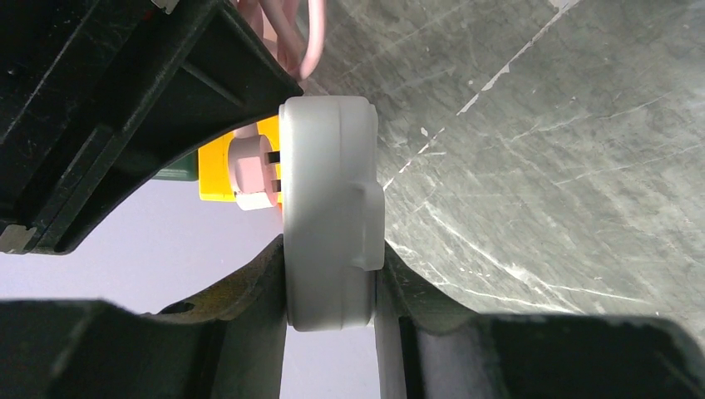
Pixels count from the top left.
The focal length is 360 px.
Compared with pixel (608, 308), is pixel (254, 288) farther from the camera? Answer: no
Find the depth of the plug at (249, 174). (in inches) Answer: approx. 7.3 in
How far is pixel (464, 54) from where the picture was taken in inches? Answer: approx. 8.0 in
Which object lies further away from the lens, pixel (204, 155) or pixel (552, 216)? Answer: pixel (204, 155)
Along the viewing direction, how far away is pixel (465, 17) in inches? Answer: approx. 7.5 in
